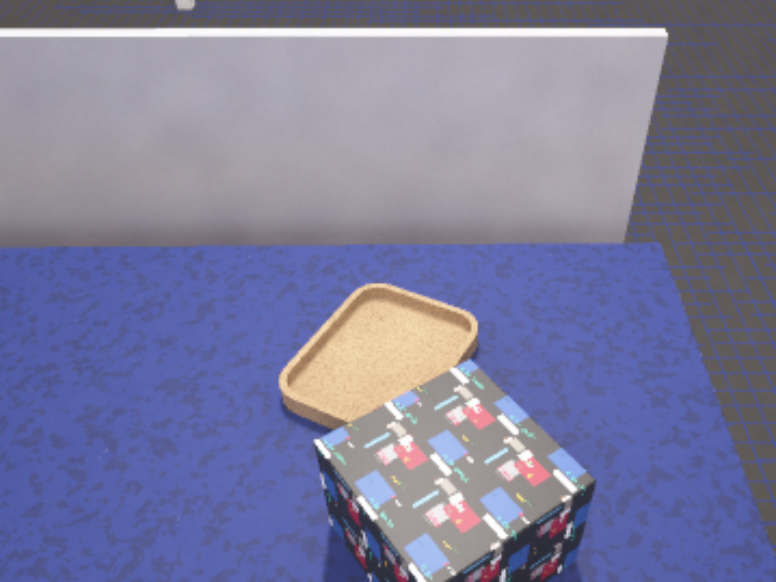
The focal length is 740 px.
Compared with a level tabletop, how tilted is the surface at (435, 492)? About 0 degrees
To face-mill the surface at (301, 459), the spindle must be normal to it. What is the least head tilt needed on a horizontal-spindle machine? About 90 degrees
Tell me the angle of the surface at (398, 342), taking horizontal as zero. About 0 degrees
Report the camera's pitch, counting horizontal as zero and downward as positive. About 41 degrees
